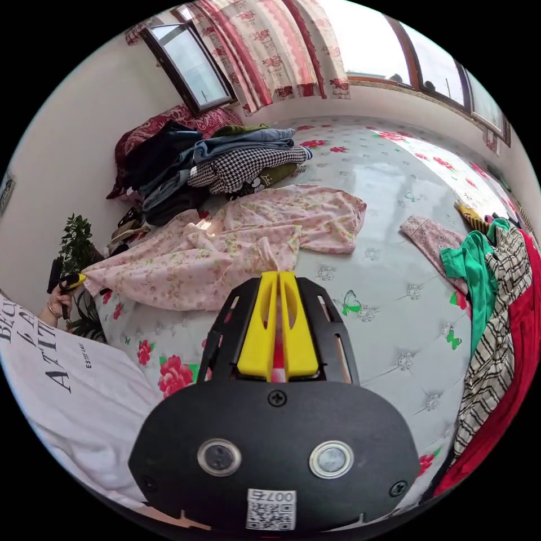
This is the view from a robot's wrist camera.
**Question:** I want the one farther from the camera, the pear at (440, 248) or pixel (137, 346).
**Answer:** I can't spot any pear.

